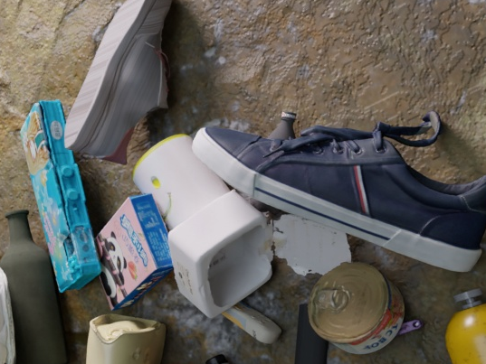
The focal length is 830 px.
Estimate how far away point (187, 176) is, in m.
0.886
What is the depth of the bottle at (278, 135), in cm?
89.1
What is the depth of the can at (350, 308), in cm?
82.5
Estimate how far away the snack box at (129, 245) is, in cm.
95.3
